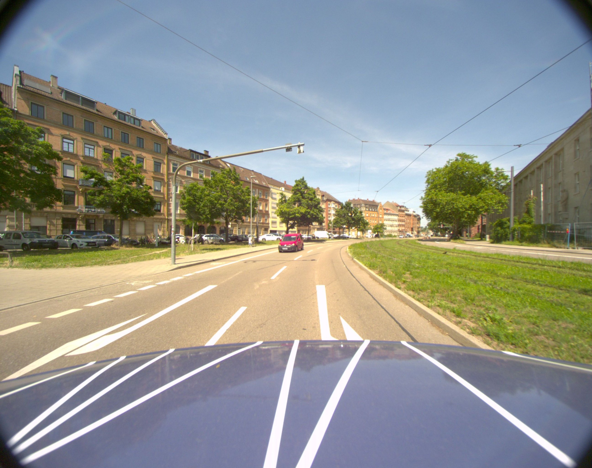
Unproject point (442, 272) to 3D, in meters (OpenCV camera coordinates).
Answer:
(5.90, 1.45, 8.42)

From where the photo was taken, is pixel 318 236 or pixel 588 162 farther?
pixel 318 236

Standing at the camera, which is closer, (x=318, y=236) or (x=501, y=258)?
(x=501, y=258)

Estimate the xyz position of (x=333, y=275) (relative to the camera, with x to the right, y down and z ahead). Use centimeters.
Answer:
(145, 157, 839)

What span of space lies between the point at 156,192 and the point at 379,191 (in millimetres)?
35903

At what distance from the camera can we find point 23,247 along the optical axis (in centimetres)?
1667

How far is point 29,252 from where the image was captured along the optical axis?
16.2 meters

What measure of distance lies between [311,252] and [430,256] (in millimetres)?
9378

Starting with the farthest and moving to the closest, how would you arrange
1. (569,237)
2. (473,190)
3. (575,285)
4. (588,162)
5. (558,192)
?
(473,190) > (558,192) > (588,162) > (569,237) > (575,285)

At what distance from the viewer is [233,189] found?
26.2 meters

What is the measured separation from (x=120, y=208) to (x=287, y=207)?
83.6ft

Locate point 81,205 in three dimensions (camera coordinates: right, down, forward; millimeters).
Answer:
(-29357, -4218, 28303)

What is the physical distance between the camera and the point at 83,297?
19.9ft

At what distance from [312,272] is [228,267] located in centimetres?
515

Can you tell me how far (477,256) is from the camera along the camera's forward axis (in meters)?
13.5

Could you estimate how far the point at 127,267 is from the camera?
34.1 ft

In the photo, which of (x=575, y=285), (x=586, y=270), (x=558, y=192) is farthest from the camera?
(x=558, y=192)

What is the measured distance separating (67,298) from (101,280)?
224 centimetres

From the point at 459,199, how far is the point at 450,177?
662 cm

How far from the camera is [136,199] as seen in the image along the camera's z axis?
18.8 m

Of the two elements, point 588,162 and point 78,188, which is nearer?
point 588,162

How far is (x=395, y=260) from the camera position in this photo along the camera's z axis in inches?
466

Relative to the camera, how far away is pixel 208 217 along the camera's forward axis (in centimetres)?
3021
